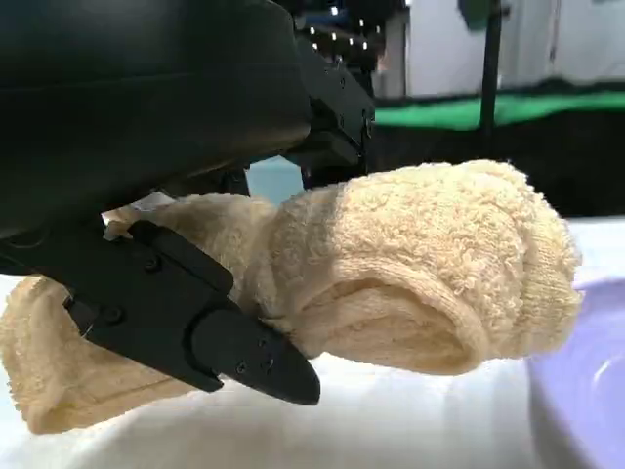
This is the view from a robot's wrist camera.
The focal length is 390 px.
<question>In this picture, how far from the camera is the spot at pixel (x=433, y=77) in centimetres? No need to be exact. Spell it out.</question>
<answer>one hundred forty-nine centimetres</answer>
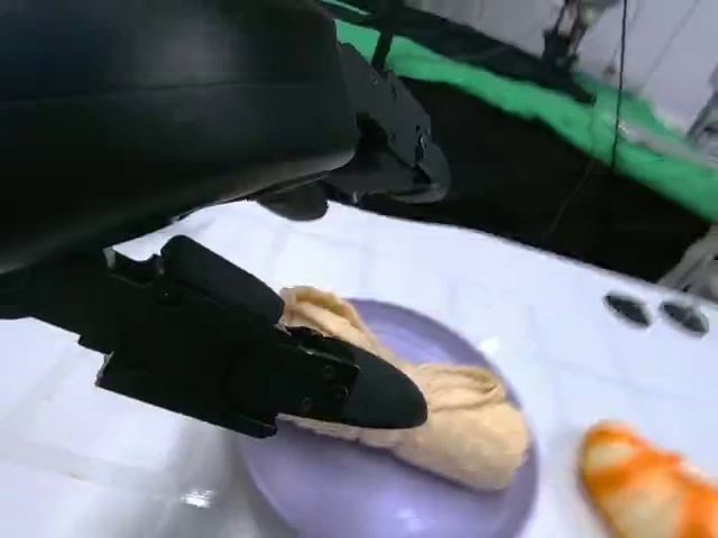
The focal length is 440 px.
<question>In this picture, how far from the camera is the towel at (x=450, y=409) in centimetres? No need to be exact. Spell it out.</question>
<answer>twenty-five centimetres</answer>
